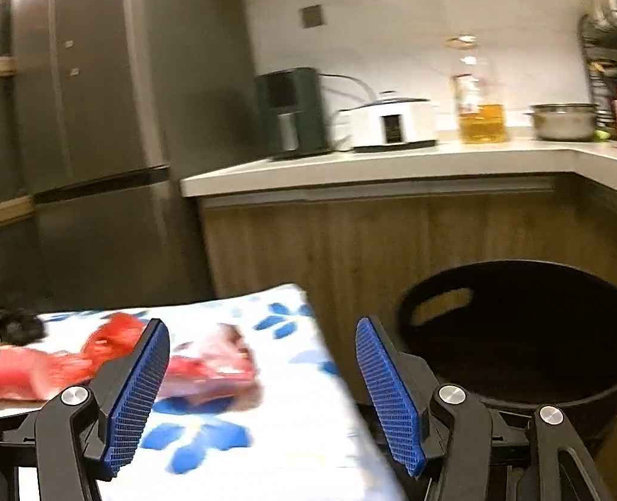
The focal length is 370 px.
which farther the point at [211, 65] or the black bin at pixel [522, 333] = point at [211, 65]
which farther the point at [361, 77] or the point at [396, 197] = point at [361, 77]
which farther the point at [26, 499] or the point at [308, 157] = point at [308, 157]
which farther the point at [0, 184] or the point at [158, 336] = point at [0, 184]
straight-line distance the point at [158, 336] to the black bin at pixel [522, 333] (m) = 0.37
